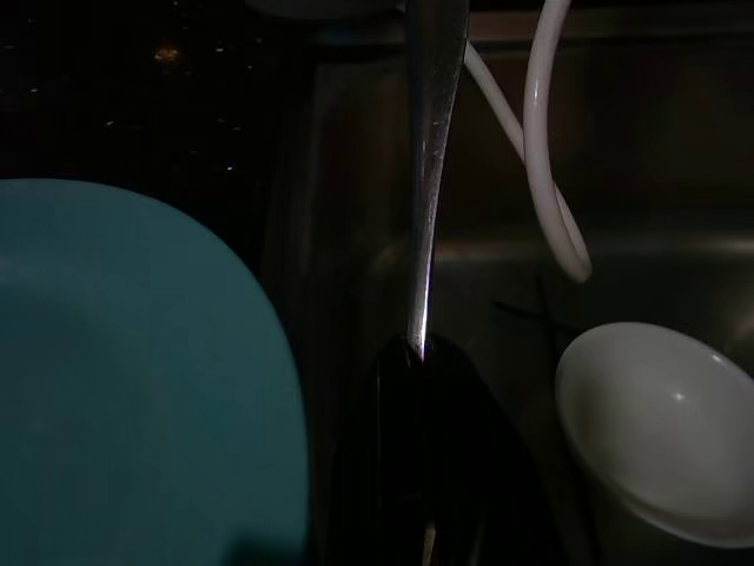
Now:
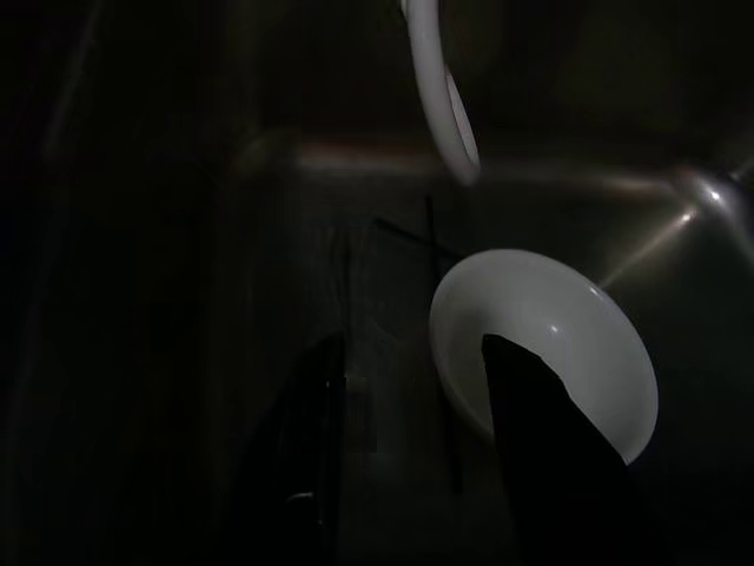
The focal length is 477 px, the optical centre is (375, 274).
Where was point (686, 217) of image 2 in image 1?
out of view
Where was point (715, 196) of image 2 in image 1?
out of view
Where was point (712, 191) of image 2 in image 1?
out of view
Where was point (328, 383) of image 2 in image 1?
on the gripper
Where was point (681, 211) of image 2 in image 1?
out of view
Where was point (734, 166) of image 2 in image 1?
out of view
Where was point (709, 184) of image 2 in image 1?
out of view
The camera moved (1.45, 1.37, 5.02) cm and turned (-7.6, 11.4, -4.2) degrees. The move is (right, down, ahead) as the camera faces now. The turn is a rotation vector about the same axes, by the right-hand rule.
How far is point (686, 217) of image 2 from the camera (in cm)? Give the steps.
Same point in image 1: out of view, so can't triangulate
Estimated depth ≈ 39.1 cm
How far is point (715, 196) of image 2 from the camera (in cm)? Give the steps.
Same point in image 1: out of view, so can't triangulate
Estimated depth ≈ 38.9 cm
